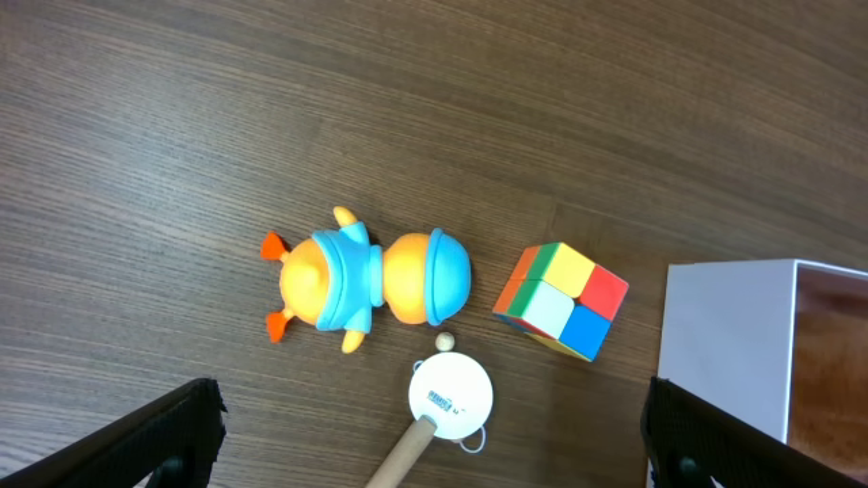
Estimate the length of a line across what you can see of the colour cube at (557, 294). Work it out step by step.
True span ≈ 6.6 cm
Opposite edges: (514, 269), (609, 326)
Apparent span = sqrt((609 - 514)^2 + (326 - 269)^2) = 111 px
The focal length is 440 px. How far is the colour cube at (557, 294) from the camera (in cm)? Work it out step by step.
Distance from the camera = focal length * true span / apparent span = 440 * 6.6 / 111 = 26.2 cm
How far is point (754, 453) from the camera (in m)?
0.063
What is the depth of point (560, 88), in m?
0.310
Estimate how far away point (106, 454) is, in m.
0.063
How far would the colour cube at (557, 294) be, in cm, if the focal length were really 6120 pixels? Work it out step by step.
Distance from the camera = focal length * true span / apparent span = 6120 * 6.6 / 111 = 363.9 cm
